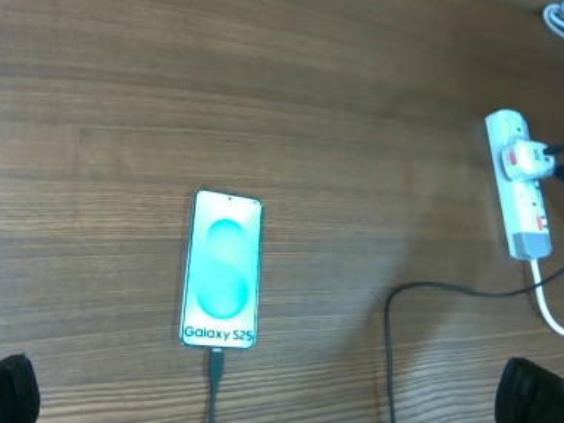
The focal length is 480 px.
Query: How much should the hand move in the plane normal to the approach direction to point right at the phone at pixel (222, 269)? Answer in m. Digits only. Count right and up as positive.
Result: [-0.048, -0.169]
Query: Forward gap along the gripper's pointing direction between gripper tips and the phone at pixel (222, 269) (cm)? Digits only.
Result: 30.5
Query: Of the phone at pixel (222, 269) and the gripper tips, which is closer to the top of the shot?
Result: the phone at pixel (222, 269)
